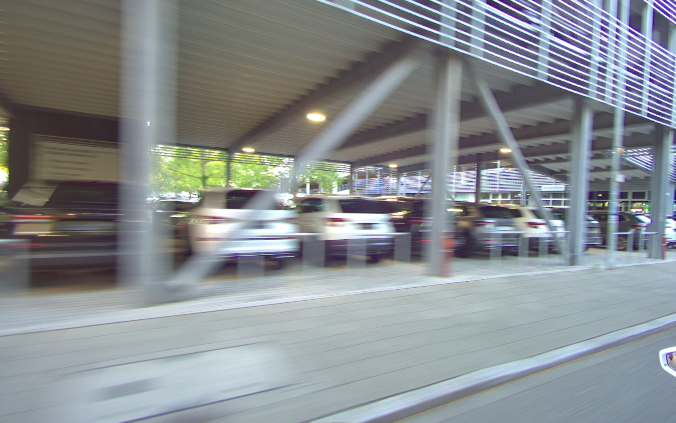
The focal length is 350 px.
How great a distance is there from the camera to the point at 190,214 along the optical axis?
6.86 meters

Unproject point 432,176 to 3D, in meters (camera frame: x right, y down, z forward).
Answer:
(1.89, -0.75, 7.14)

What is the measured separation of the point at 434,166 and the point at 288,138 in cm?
1603

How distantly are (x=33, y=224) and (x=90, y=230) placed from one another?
702mm

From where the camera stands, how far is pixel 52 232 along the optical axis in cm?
462

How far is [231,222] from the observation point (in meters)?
4.97

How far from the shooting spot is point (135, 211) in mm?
4307

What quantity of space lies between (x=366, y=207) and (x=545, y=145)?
17912 millimetres

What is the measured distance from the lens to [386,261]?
8.10m

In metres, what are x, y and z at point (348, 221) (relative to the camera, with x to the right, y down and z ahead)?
(0.17, 0.14, 7.27)

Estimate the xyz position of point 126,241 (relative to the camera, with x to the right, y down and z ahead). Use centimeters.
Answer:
(-314, 38, 507)

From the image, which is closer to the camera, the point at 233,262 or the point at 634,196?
the point at 233,262

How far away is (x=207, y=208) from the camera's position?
5993mm

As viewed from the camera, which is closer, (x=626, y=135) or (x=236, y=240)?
(x=236, y=240)

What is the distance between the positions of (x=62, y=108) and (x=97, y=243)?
15576 mm

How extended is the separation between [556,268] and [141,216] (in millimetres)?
8266

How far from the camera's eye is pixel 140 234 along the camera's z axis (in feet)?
14.3

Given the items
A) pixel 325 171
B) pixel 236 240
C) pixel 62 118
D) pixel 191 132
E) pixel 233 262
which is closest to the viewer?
pixel 236 240

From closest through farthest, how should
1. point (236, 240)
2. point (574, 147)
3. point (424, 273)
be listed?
point (236, 240) → point (424, 273) → point (574, 147)

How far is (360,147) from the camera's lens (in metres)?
24.5

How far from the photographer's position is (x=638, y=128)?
16.0 meters

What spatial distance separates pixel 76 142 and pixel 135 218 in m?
15.9

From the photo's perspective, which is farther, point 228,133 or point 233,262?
point 228,133
